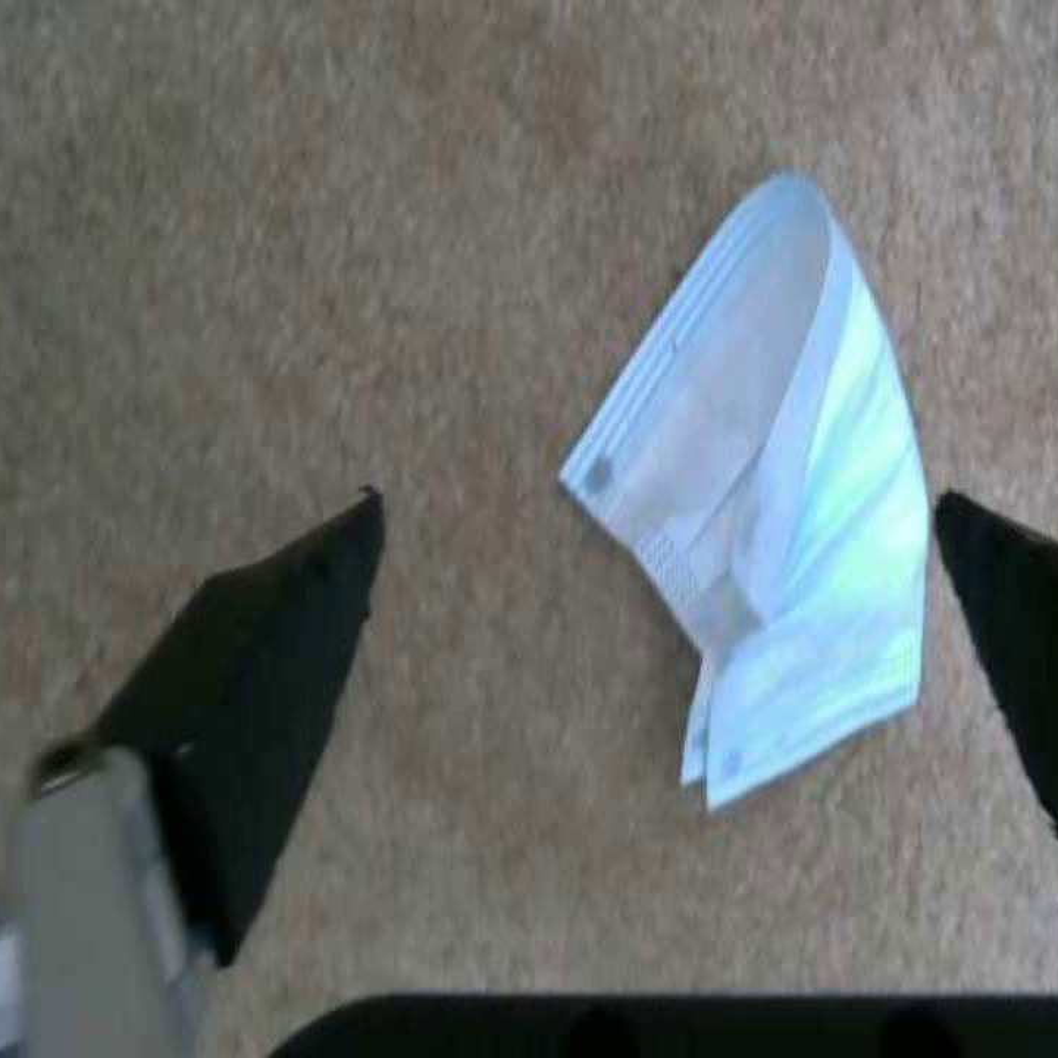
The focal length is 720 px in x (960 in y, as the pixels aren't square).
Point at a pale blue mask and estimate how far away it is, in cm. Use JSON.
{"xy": [782, 516], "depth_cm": 19.4}
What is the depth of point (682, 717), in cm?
21.5
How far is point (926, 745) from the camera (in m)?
0.245
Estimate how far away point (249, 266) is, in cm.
16.7
